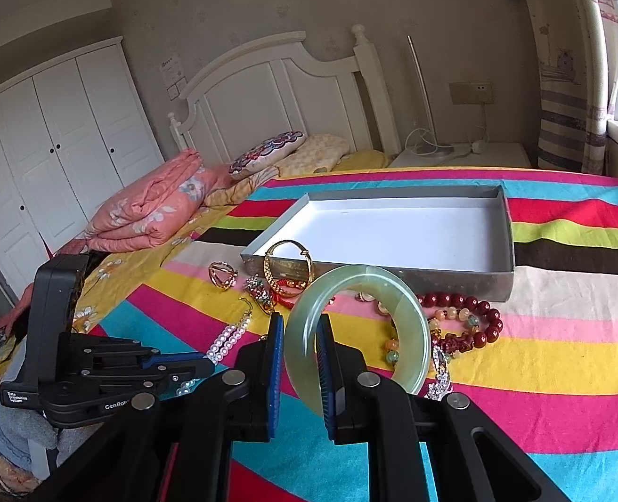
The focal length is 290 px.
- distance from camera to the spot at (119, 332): 34 cm.
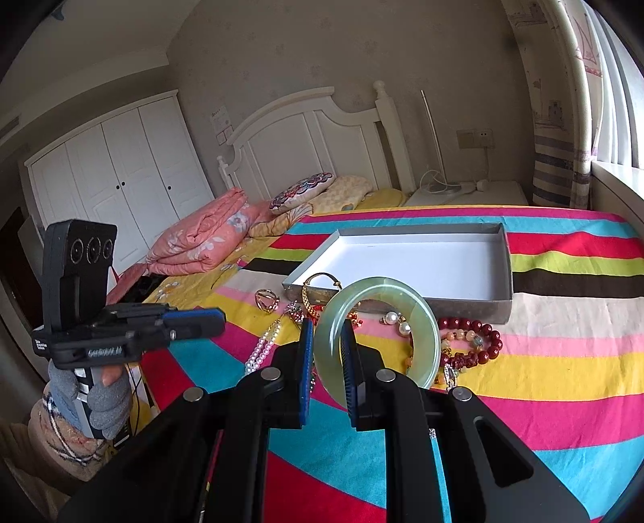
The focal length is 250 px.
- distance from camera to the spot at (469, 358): 17 cm.
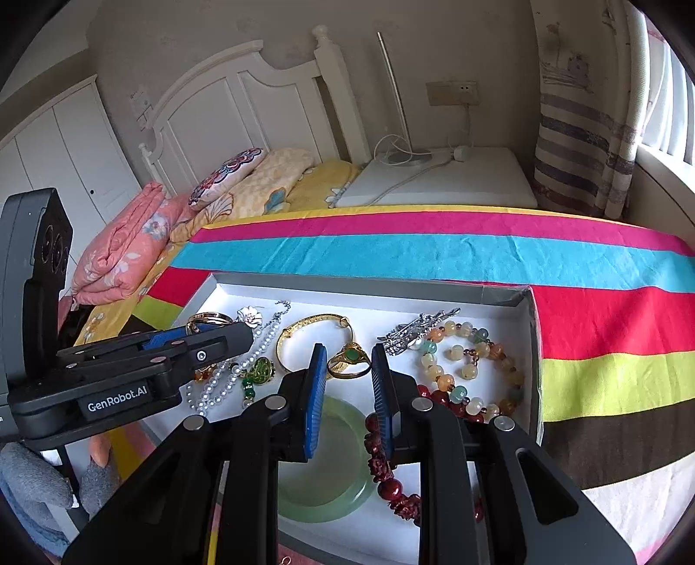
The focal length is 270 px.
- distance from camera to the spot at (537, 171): 52 cm.
